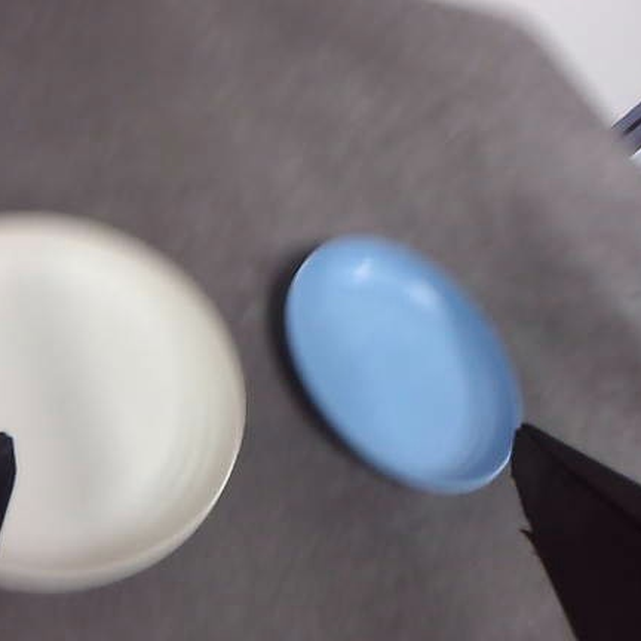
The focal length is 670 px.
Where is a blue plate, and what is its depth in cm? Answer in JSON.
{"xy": [401, 362], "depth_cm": 50.9}
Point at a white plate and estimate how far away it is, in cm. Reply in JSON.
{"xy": [42, 328], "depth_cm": 38.9}
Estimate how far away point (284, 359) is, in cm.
46.2
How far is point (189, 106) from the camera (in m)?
0.569
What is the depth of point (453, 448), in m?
0.480
